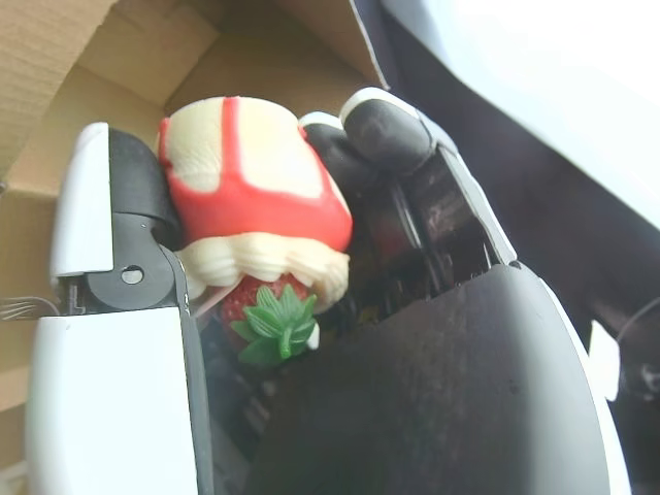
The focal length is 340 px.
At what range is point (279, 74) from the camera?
0.931 ft

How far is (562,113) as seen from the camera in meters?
0.339

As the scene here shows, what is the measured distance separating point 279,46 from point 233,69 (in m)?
0.048

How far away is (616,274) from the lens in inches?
15.26

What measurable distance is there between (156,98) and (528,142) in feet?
1.289

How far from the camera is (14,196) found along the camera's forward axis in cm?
11.5

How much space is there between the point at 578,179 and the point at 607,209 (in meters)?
0.046

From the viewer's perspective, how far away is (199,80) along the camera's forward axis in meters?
0.309

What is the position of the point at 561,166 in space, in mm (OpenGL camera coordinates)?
(237, 110, -384)

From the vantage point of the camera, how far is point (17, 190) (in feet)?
0.376

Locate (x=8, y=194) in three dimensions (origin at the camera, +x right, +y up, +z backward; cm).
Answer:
(-11.8, 2.4, -11.3)

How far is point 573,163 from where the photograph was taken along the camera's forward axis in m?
0.372

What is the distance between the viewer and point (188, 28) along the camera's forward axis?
0.283m

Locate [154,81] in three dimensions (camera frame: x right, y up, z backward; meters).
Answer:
(-0.175, 0.160, -0.297)

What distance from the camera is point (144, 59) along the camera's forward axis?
27.8 cm

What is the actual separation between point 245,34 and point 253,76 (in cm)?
3.9
